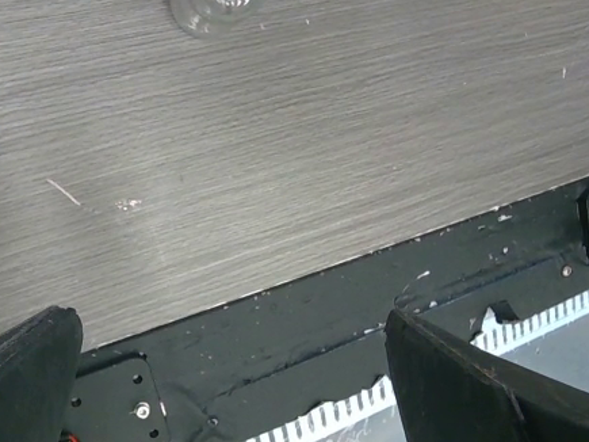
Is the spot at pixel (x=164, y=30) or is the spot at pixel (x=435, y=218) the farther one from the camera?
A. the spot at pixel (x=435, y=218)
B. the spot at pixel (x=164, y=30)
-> A
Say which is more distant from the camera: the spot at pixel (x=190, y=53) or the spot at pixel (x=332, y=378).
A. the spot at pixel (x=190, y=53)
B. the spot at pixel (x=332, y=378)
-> B
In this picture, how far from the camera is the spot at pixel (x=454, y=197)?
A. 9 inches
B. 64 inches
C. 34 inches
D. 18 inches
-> D
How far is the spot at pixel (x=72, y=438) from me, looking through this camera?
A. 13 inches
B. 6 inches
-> A
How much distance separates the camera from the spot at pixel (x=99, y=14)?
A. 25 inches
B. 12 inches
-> B
